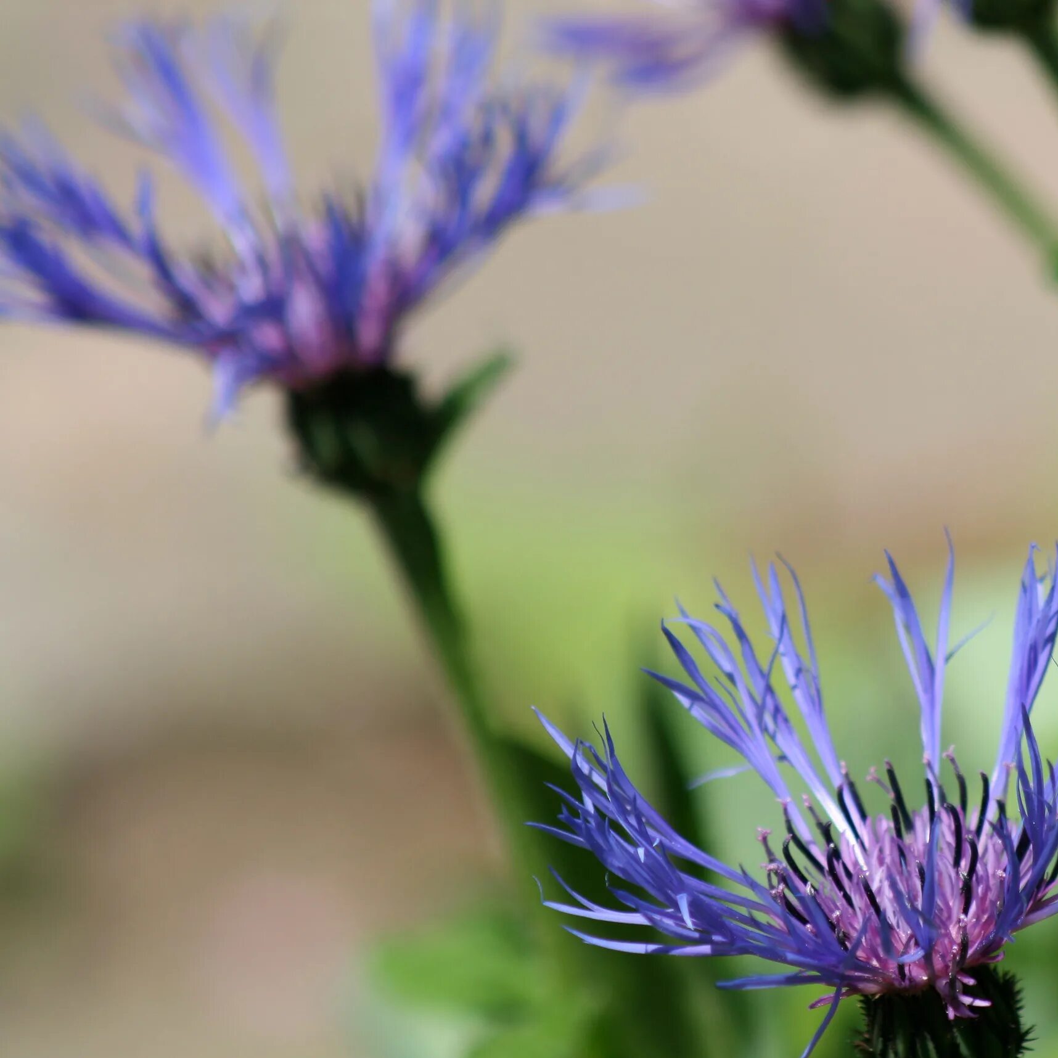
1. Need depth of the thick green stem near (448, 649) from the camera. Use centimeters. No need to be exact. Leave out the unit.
26
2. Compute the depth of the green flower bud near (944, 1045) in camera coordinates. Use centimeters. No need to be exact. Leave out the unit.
20
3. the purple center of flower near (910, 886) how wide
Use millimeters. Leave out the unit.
20
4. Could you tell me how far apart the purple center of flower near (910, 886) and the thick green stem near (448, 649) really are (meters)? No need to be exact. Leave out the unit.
0.07
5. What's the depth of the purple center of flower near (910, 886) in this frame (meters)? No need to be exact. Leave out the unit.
0.20
